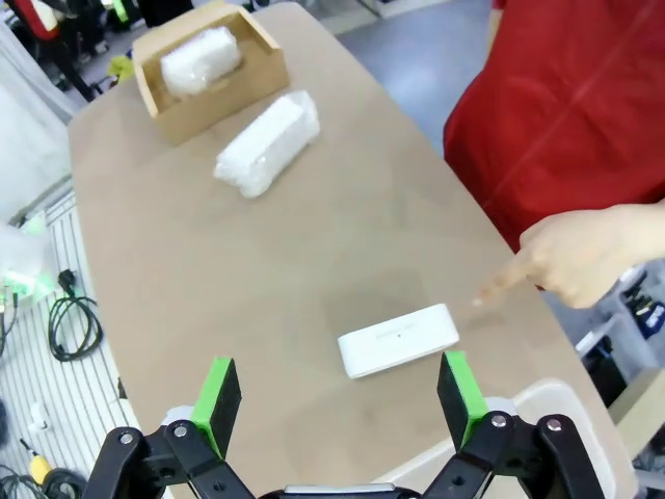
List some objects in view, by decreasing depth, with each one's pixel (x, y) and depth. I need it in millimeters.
- black coiled cable: [94, 337], 651 mm
- bubble wrapped package: [192, 67], 591 mm
- open cardboard box: [262, 72], 579 mm
- bubble wrapped package: [265, 148], 505 mm
- white rectangular box: [391, 343], 412 mm
- white plastic tray: [543, 397], 351 mm

